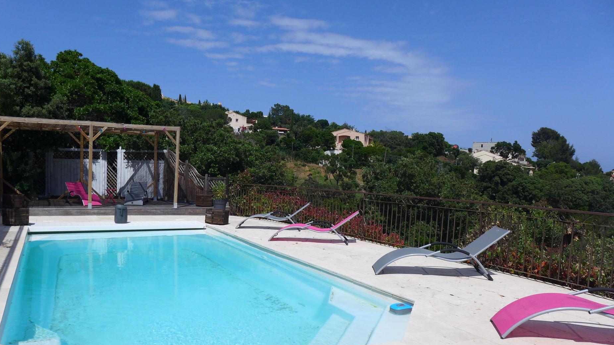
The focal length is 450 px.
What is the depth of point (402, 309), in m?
5.098
